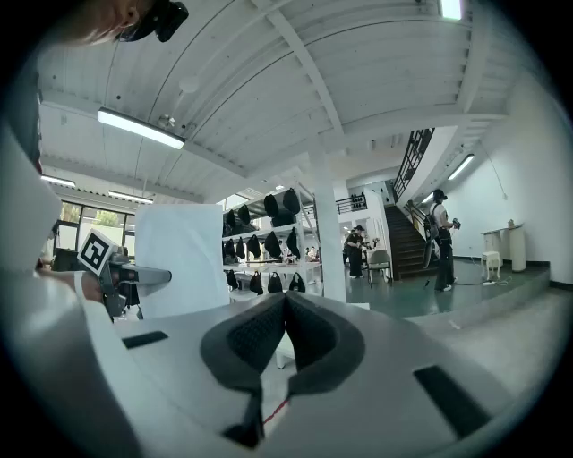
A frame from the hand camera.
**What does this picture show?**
It shows a fisheye view past a pair of dark gripper fingers into a large white room with shelves of black items, a staircase and a few people.

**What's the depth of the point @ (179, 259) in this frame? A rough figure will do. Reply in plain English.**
Somewhere near 25 cm.

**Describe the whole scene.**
A wide, round-edged view looks over a gripper with dark fingers into a bright indoor space with a white ceiling and long lights. In the middle are shelves holding many black items, with a big white panel to their left and a white pillar to their right. Farther back on the right, people in dark clothing stand on a greenish floor near a staircase, a chair and a small white stool.

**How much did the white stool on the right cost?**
Can't tell from the photo.

